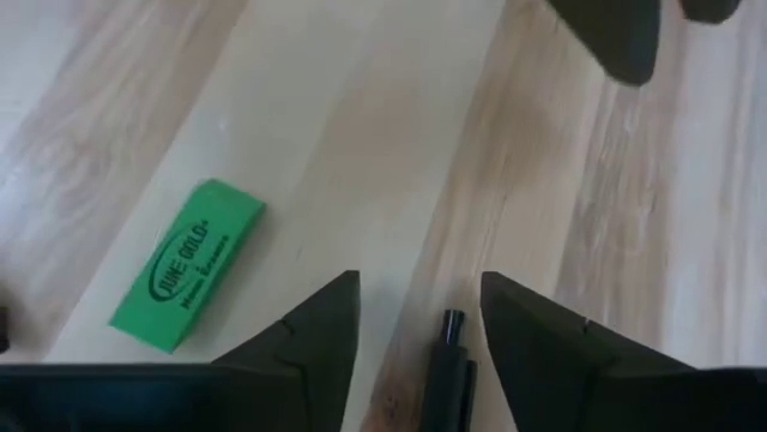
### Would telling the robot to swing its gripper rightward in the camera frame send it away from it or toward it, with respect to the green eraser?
away from it

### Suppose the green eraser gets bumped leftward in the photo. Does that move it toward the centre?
no

